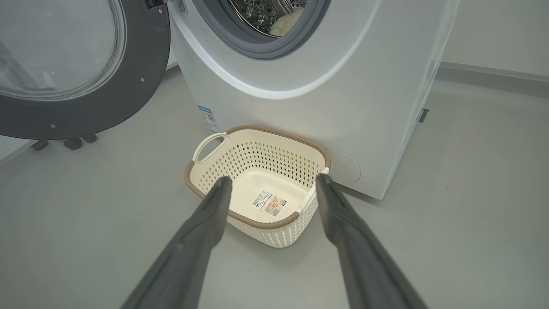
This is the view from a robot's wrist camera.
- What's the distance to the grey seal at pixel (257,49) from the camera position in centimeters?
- It's about 41.1 centimetres away.
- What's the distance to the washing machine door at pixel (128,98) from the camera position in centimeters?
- It's about 46.9 centimetres away.
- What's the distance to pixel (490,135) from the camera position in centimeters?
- It's about 58.1 centimetres away.
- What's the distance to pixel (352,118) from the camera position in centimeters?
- It's about 36.1 centimetres away.
